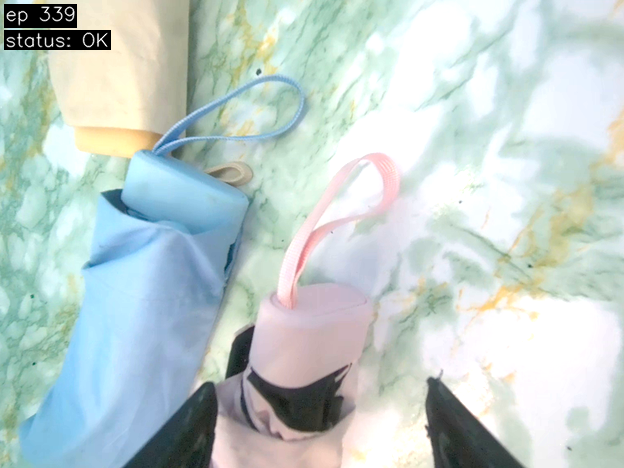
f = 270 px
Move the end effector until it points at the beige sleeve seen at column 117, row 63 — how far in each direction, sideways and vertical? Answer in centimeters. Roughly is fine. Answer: left by 9cm; up by 10cm
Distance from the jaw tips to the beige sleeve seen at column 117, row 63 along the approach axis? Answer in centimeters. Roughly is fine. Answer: 8cm
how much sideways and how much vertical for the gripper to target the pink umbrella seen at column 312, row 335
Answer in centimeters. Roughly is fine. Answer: left by 0cm; up by 2cm
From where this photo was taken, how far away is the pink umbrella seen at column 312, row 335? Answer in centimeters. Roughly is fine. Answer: 9cm
